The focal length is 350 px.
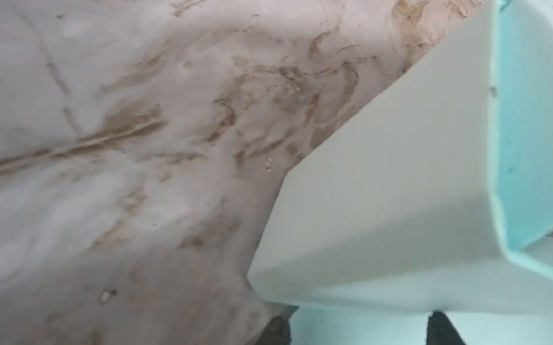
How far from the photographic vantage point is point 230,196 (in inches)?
5.47

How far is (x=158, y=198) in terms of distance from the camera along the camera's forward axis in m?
0.130

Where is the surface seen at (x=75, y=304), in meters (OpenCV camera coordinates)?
(-0.052, 0.032, 0.115)

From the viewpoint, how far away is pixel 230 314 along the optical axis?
0.416 ft

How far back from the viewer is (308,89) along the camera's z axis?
0.168 meters

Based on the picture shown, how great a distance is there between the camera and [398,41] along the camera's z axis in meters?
0.207

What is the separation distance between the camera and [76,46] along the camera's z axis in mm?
136

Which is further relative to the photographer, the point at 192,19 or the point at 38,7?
the point at 192,19

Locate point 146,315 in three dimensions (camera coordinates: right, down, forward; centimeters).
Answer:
(-3.6, 3.8, 11.9)

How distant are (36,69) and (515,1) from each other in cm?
13.9

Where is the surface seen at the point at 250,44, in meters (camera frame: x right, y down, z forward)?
(-0.011, -0.055, 0.164)

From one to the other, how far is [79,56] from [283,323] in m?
0.107

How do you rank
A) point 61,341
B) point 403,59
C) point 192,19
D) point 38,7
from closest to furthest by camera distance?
1. point 61,341
2. point 38,7
3. point 192,19
4. point 403,59

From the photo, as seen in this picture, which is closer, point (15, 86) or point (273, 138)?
point (15, 86)

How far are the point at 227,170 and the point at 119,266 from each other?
43 millimetres

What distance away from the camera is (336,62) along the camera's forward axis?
0.592 ft

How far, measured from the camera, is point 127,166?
5.13 inches

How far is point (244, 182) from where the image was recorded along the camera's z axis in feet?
0.468

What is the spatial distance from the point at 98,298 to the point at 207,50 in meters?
0.090

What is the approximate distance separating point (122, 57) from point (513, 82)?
131 millimetres

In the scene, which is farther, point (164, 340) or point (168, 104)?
point (168, 104)

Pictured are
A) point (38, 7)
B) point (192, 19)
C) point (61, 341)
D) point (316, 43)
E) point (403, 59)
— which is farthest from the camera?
point (403, 59)

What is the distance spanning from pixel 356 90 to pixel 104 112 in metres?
0.110
